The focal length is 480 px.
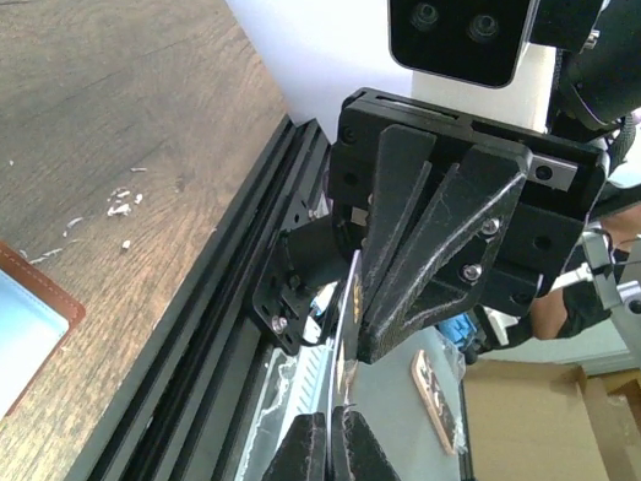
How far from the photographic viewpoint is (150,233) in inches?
13.05

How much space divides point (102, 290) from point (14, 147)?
90 mm

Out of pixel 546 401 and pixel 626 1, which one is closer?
pixel 626 1

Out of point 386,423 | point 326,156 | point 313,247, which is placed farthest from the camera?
point 326,156

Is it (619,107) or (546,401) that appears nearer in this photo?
(619,107)

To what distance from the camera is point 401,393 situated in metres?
0.61

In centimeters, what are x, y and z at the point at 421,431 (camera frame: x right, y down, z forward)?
(13.4, 25.5, 62.6)

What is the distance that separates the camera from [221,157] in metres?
0.45

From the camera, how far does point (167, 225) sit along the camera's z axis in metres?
0.35

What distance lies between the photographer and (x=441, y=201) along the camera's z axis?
15.0 cm

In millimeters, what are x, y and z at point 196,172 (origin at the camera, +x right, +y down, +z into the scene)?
(-104, -57, 407)

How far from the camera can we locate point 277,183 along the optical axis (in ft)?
1.76

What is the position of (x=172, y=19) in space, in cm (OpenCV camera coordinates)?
(-14.1, -21.0, 46.7)

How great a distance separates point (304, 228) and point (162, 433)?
231 millimetres

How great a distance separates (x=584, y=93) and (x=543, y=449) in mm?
2434

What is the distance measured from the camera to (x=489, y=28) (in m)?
0.14

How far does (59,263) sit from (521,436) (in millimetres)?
2520

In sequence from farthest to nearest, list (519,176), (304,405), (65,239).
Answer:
(304,405), (65,239), (519,176)

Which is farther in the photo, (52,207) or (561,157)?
(52,207)

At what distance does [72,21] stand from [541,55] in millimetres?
323

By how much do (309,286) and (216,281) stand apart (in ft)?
0.35

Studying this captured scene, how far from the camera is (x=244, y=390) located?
354mm

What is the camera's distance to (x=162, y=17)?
451 mm
